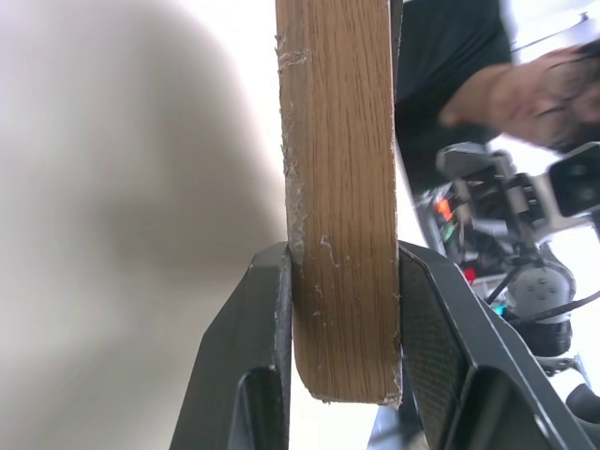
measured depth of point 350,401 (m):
0.09
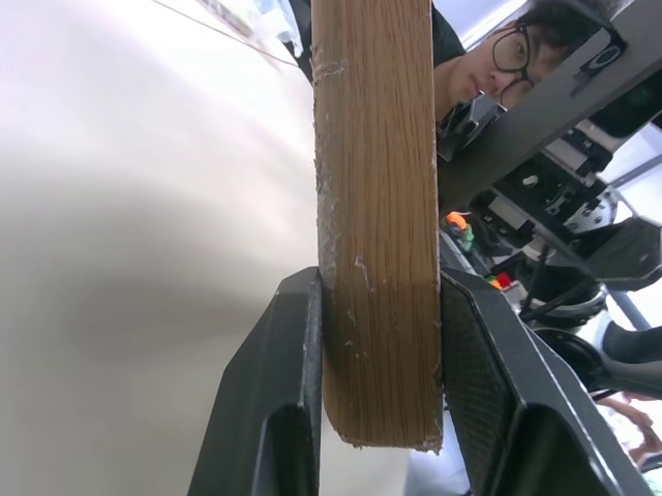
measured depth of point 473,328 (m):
0.07
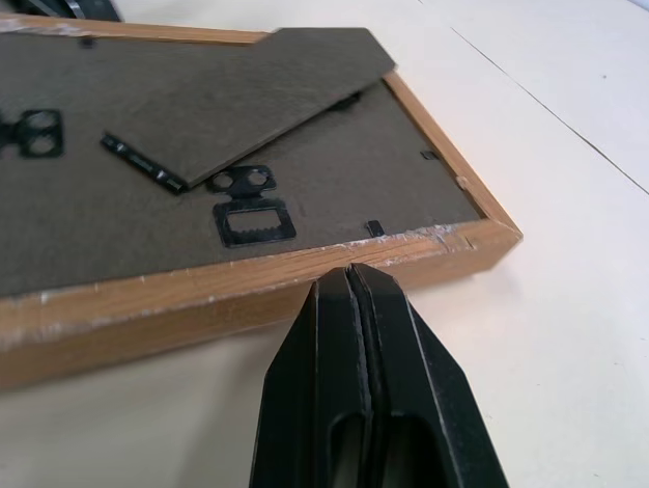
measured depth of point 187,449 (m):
0.10
